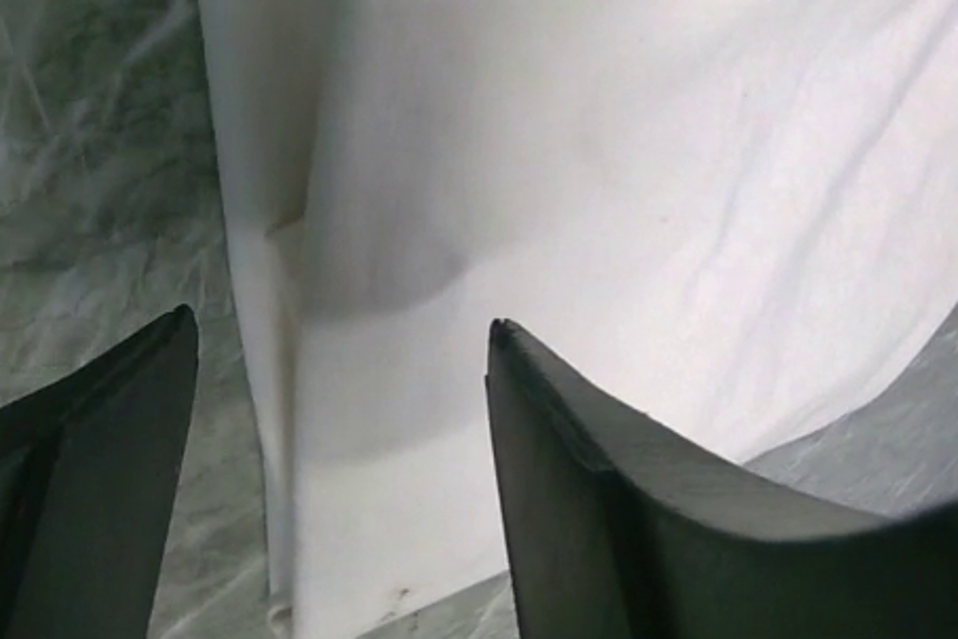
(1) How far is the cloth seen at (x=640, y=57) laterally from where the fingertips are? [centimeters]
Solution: Right 5.6 centimeters
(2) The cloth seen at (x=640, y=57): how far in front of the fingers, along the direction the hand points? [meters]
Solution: 0.044 meters
